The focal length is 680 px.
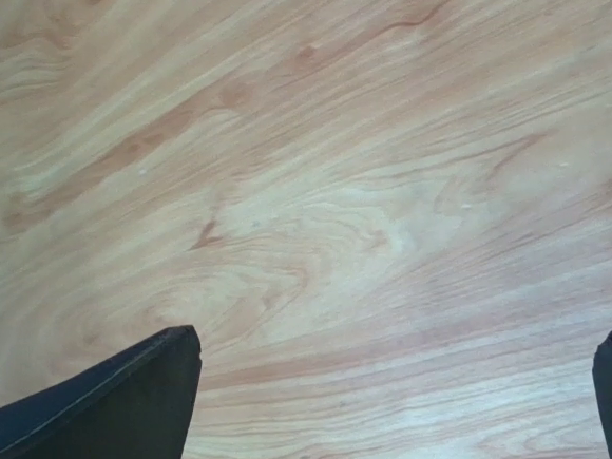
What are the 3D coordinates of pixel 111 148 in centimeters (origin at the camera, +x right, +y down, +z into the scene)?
(-11.0, -4.6, 41.3)

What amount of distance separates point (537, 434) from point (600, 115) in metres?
0.121

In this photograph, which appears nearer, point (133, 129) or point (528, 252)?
point (528, 252)

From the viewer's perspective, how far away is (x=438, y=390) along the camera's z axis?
277mm

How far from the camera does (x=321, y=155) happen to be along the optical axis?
308 mm

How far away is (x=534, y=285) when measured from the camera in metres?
0.245

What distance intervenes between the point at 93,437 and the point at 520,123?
190 mm

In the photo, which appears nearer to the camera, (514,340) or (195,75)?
(514,340)

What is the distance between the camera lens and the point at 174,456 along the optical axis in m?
0.139

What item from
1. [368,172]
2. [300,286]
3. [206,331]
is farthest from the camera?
[206,331]

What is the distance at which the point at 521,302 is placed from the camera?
0.249 metres

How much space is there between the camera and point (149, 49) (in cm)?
38.0

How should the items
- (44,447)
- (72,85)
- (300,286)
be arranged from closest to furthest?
(44,447)
(300,286)
(72,85)

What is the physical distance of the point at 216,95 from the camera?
0.350 metres

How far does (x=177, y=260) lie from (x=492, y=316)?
0.619 feet

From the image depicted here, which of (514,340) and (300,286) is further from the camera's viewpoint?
(300,286)

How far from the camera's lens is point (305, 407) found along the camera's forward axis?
329 mm

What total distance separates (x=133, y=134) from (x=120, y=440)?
304 millimetres

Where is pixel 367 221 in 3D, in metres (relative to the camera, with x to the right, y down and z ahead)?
(0.028, -0.003, 0.294)

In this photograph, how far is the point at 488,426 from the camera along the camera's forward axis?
26.2 centimetres

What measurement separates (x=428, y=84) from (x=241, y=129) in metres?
0.108

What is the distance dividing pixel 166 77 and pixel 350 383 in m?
0.188

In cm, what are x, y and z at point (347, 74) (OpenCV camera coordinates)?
(1.9, -6.6, 29.4)
